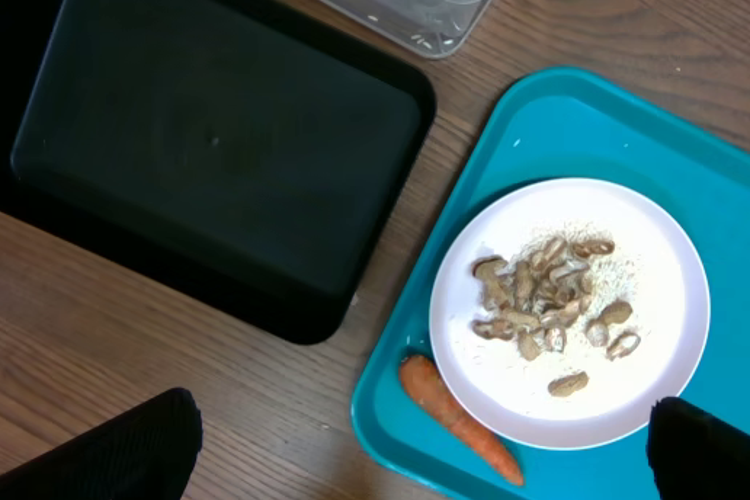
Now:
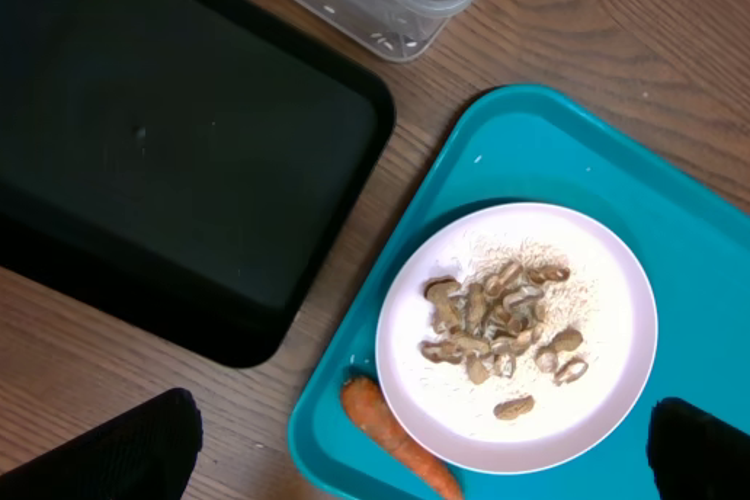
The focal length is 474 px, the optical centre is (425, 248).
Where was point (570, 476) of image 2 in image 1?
[631, 456]
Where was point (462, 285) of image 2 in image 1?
[509, 263]
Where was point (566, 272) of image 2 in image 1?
[610, 245]
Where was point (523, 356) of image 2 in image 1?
[573, 329]
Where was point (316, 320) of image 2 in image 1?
[372, 304]
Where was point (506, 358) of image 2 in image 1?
[556, 332]
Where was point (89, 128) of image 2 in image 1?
[172, 140]
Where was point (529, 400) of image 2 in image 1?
[583, 376]
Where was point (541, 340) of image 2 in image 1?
[590, 313]
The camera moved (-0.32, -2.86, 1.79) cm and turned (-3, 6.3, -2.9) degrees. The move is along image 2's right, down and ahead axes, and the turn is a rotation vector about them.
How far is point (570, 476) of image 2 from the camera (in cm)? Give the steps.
In image 1: (631, 456)
Lens distortion: small
With the camera's turn undone = (631, 456) rotated by (3, -6.3, 2.9) degrees = (559, 428)
Parallax in y = 428 - 476 = -48 px
Pixels from centre = 428 - 248 = 180 px
Depth = (focal length * move down - pixels from centre * move ahead) / parallax = (474 * (-2.86) - 180 * 1.79) / (-48) = (-1355.64 - 322.2) / (-48) = -1677.84 / (-48) = 35.0 cm
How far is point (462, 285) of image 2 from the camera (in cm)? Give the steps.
In image 1: (509, 263)
Lens distortion: small
With the camera's turn undone = (509, 263) rotated by (3, -6.3, 2.9) degrees = (456, 241)
Parallax in y = 241 - 285 = -44 px
Pixels from centre = 241 - 248 = -7 px
Depth = (focal length * move down - pixels from centre * move ahead) / parallax = (474 * (-2.86) - (-7) * 1.79) / (-44) = (-1355.64 - (-12.53)) / (-44) = -1343.11 / (-44) = 30.5 cm
